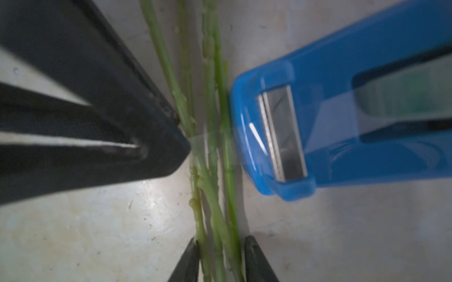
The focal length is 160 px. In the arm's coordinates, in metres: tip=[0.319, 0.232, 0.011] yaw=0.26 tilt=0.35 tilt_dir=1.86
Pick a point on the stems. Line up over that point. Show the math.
Stems: pixel (228, 171)
Spot straight below the gripper: (224, 235)
Error right in the image ≈ 0.002 m
Error up in the image ≈ 0.039 m
Image right, in the arm's axes = (cos(yaw), sin(yaw)) = (cos(0.26), sin(0.26)) = (0.966, 0.257)
Image up, in the arm's axes = (-sin(yaw), cos(yaw)) = (-0.257, 0.966)
Move = error right * image right + error up * image up = 0.002 * (0.966, 0.257) + 0.039 * (-0.257, 0.966) = (-0.008, 0.038) m
New position = tip + move = (0.319, 0.232) + (-0.008, 0.038) = (0.311, 0.270) m
Length of the move = sqrt((-0.008)^2 + 0.038^2) = 0.039 m
Lined up already (within 0.02 m)? 0.039 >= 0.02, so no
